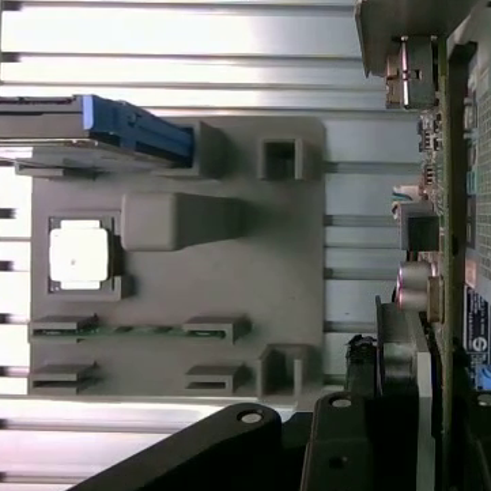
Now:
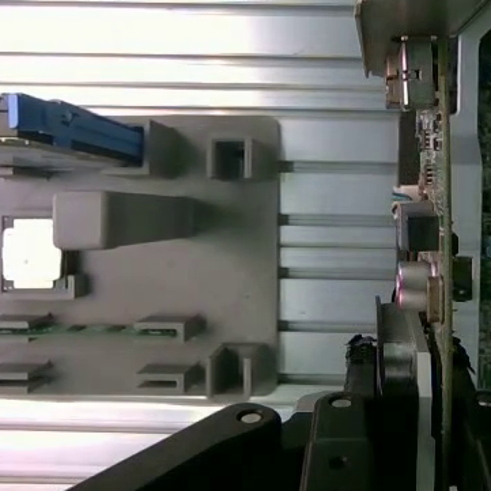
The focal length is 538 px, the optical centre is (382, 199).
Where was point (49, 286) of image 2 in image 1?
[96, 287]
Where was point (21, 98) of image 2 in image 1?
[94, 99]
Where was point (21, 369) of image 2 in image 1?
[68, 370]
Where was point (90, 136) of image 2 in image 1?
[150, 138]
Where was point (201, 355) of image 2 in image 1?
[249, 356]
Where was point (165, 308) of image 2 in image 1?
[210, 309]
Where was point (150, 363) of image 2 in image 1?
[197, 364]
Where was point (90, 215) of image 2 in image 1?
[160, 217]
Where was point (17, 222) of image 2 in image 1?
[64, 223]
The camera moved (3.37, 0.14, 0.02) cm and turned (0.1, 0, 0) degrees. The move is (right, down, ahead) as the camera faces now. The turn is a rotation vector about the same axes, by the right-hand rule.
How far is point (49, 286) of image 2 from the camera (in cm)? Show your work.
In image 1: (96, 287)
Lens distortion: small
Corrected for the turn = (96, 287) rotated by (-0.1, 0, 0) degrees = (96, 288)
Disparity in x = 96 - 49 = 47 px
Pixels from centre = 96 - 382 = -286 px
Depth = (focal length * move right - pixels from centre * move ahead) / disparity = (538 * 3.37 - (-286) * 0.02) / 47 = (1813.06 - (-5.72)) / 47 = 1818.78 / 47 = 38.7 cm
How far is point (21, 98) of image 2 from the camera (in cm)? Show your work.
In image 1: (94, 99)
Lens distortion: too large to triangulate
Estimated depth: about 23.8 cm
